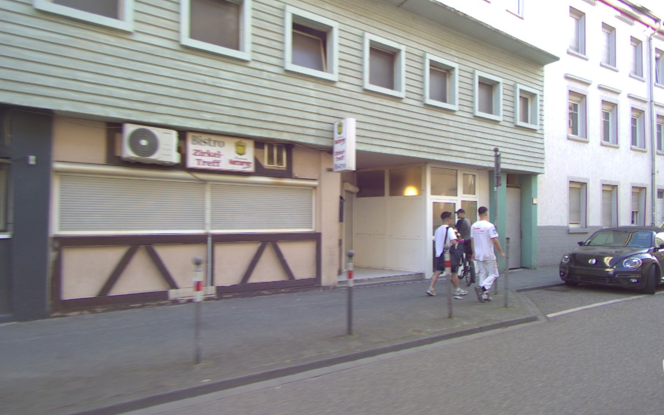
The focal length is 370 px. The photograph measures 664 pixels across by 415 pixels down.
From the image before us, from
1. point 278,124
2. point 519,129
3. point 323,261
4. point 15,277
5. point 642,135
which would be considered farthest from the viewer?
point 642,135

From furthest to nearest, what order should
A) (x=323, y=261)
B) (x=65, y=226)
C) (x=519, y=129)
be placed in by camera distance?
(x=519, y=129), (x=323, y=261), (x=65, y=226)

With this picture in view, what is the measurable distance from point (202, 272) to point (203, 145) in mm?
2152

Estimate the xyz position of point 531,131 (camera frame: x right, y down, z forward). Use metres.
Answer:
(6.27, -2.31, 11.72)

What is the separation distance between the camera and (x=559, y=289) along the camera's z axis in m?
8.82

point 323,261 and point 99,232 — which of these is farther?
point 323,261

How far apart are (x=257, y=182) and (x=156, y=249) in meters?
2.16

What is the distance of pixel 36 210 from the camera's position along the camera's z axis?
17.1 ft

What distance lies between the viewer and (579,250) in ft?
29.2

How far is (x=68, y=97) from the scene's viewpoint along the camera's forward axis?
5.27m

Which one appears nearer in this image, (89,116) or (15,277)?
(15,277)

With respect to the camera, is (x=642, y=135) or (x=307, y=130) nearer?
(x=307, y=130)

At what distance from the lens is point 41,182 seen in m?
5.28

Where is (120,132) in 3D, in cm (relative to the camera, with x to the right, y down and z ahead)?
(-325, -110, 561)

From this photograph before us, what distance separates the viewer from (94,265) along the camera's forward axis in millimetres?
5644

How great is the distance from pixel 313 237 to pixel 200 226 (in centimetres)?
230

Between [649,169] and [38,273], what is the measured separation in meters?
21.0

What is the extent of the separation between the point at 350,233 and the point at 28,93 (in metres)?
7.95

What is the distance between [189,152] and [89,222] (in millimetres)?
1861

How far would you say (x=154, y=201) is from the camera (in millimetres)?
6161

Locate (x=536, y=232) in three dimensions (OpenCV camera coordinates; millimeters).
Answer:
(6766, 785, 12255)

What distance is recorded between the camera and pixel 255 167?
23.3 feet

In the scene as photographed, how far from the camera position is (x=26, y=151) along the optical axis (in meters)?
5.15
